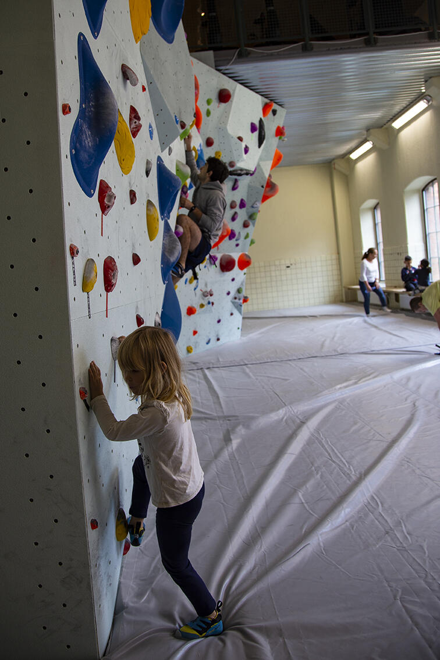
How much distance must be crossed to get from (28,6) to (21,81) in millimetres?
178

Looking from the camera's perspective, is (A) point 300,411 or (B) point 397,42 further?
(B) point 397,42

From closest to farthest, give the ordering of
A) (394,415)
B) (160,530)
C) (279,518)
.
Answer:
(160,530), (279,518), (394,415)

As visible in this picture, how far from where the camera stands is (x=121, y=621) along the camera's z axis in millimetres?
1638

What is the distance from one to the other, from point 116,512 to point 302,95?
7223 millimetres

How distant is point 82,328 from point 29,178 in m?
0.41

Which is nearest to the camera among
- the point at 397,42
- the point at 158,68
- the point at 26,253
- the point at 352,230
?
the point at 26,253

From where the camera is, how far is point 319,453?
3035mm

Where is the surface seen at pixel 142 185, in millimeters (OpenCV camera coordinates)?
(-374, -693, 2500)

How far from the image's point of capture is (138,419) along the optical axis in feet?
4.87

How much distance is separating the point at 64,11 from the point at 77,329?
32.7 inches

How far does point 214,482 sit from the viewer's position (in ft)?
8.96

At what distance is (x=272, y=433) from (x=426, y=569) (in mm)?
1717

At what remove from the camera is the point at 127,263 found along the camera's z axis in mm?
2133

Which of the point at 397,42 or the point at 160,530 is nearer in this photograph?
the point at 160,530

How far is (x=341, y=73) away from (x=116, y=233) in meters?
6.12

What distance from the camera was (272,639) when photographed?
1.52 meters

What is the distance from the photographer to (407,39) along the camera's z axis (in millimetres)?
6371

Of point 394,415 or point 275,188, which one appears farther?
point 275,188

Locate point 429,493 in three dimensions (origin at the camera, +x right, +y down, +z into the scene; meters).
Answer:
(0.97, 0.76, 2.41)

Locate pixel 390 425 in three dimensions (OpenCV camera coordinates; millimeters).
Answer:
(1132, 634, 3443)

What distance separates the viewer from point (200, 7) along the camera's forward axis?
6.46 metres

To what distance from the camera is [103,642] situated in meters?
1.49
